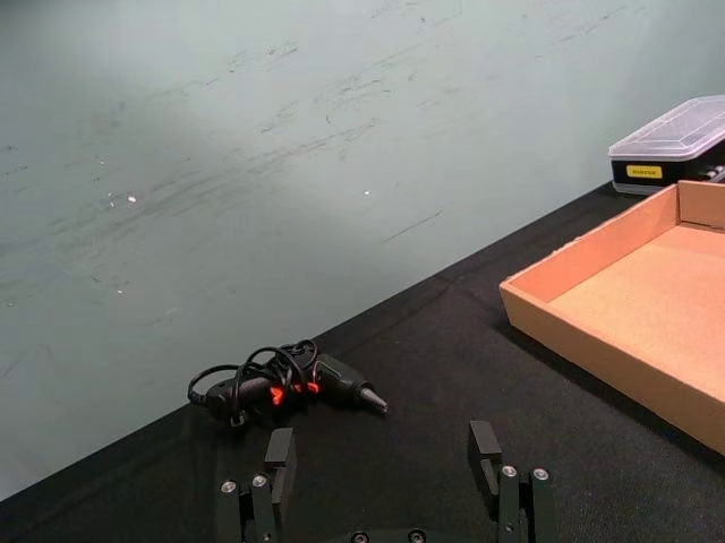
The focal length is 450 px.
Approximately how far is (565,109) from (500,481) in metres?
0.79

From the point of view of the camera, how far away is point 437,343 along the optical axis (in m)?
0.38

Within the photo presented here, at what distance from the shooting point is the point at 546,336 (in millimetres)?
321

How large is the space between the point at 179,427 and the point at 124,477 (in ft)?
0.18

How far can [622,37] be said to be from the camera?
0.78 meters

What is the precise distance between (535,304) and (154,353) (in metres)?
0.60

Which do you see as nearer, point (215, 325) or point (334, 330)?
point (334, 330)

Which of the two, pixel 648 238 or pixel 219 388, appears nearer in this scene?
pixel 219 388

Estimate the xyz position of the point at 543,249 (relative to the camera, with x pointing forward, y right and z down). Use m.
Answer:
(0.450, 0.181, -0.015)

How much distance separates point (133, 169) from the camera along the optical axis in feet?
2.00

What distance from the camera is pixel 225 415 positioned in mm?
344

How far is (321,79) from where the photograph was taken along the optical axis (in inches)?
25.58

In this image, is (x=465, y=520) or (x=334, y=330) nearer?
(x=465, y=520)

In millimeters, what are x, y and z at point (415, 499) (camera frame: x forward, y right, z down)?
(258, 30, 137)

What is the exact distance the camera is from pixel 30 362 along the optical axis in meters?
0.64

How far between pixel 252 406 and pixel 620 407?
0.859ft

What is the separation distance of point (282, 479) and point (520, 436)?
17.2cm

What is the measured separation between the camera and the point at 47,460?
2.279ft

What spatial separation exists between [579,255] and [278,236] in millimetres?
457

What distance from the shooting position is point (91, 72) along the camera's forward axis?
564 millimetres

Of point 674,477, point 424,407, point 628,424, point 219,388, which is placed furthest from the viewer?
point 219,388

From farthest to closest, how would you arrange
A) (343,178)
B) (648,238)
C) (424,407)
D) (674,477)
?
1. (343,178)
2. (648,238)
3. (424,407)
4. (674,477)

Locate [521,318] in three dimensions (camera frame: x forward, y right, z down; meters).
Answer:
(0.342, 0.121, 0.041)
